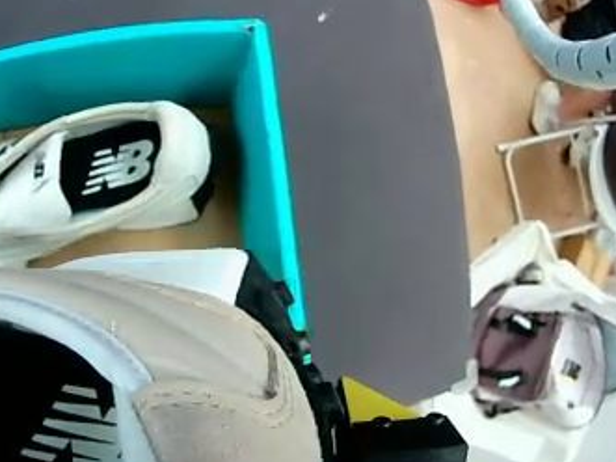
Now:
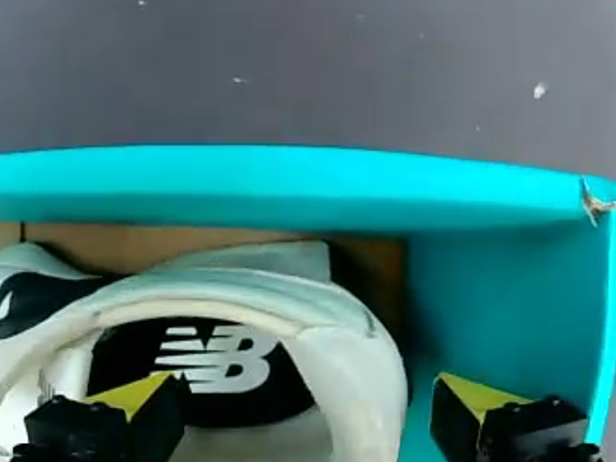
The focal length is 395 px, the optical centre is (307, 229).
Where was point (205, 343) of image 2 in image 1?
[116, 157]
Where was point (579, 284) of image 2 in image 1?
[254, 59]
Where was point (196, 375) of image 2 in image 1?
[111, 177]
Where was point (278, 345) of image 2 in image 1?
[153, 151]
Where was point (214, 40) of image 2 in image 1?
[116, 13]
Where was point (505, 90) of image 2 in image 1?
[296, 18]
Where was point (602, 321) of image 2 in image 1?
[259, 65]
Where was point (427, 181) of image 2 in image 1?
[178, 27]
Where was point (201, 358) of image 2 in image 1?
[114, 166]
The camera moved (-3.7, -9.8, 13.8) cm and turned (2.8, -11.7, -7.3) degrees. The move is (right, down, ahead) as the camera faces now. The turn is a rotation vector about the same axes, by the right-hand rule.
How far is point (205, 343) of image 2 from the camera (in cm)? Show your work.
Same point in image 1: (116, 157)
Lens distortion: too large to triangulate
Estimated depth ≈ 14.8 cm
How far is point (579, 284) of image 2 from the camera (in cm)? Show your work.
Same point in image 1: (254, 59)
Lens distortion: too large to triangulate
Estimated depth ≈ 7.3 cm
